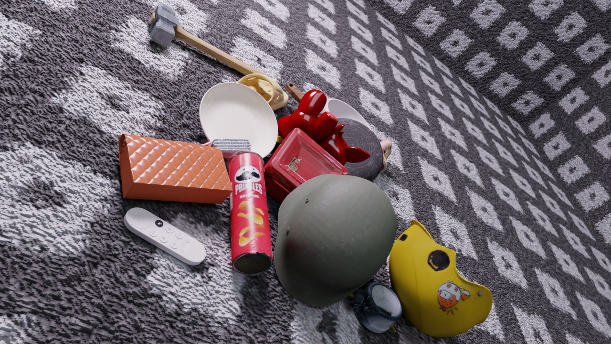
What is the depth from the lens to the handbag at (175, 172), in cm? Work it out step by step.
Edges: (119, 166), (228, 172)
Real span across the line of sight ≈ 18.4 cm
Span in the image = √((228 − 119)² + (172 − 166)²) = 109 px
Focal length ≈ 440 px
Depth = focal length × real span ÷ span in the image = 440 × 18.4 ÷ 109 = 74.3 cm
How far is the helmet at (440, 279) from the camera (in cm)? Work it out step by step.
Edges: (398, 237), (482, 322)
Real span across the line of sight ≈ 24.5 cm
Span in the image = √((482 − 398)² + (322 − 237)²) = 120 px
Depth = focal length × real span ÷ span in the image = 440 × 24.5 ÷ 120 = 89.8 cm
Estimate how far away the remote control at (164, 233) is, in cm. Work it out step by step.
Edges: (126, 213), (204, 259)
Real span across the line of sight ≈ 14.0 cm
Span in the image = √((204 − 126)² + (259 − 213)²) = 91 px
Depth = focal length × real span ÷ span in the image = 440 × 14.0 ÷ 91 = 67.7 cm
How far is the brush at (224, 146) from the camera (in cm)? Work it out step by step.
Edges: (200, 144), (250, 144)
Real span across the line of sight ≈ 9.7 cm
Span in the image = 250 − 200 = 50 px
Depth = focal length × real span ÷ span in the image = 440 × 9.7 ÷ 50 = 85.4 cm
